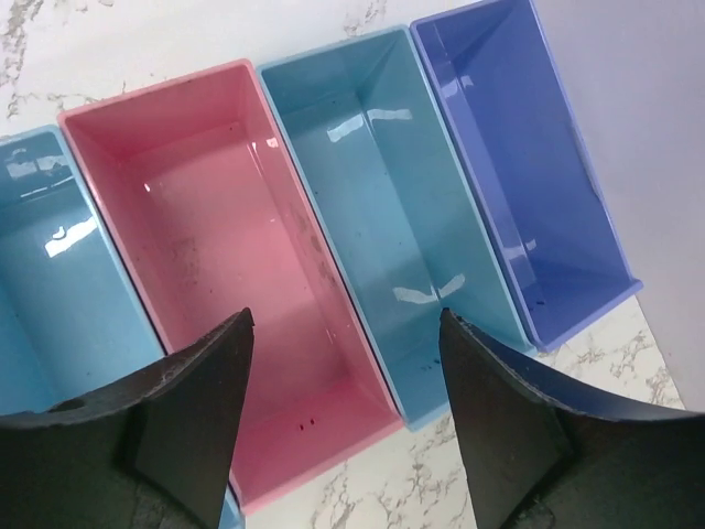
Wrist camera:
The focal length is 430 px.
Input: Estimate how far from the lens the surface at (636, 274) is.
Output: about 0.315 m
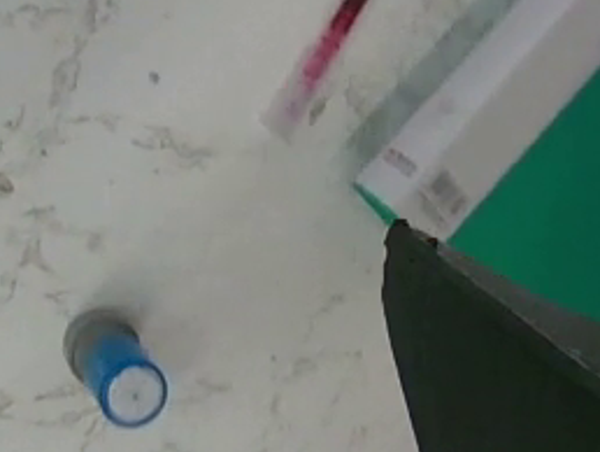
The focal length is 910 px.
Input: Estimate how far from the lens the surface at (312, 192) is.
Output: about 0.438 m
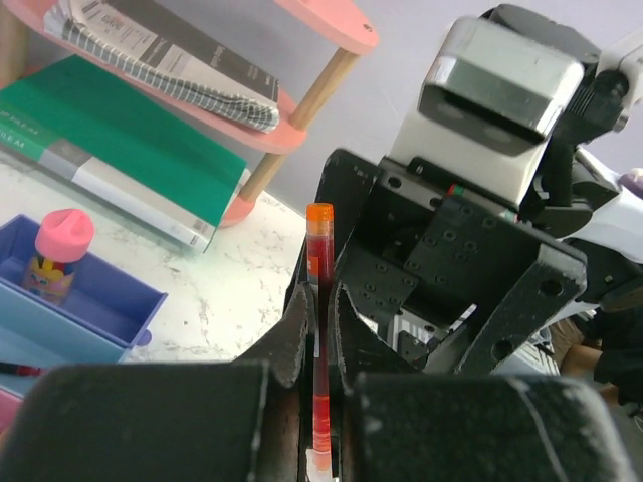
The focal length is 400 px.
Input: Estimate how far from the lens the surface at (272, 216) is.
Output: about 0.746 m
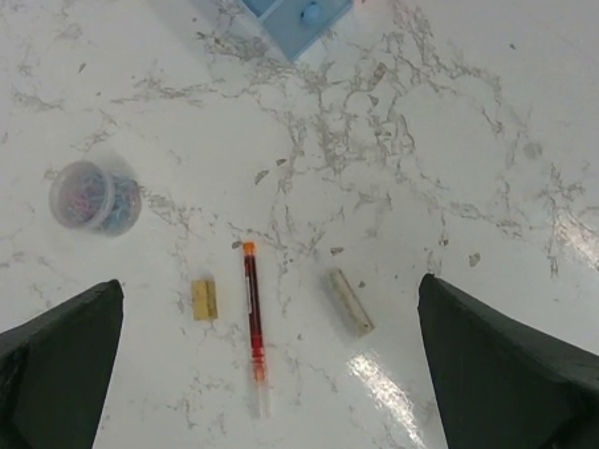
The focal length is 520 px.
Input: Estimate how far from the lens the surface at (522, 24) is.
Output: about 0.412 m
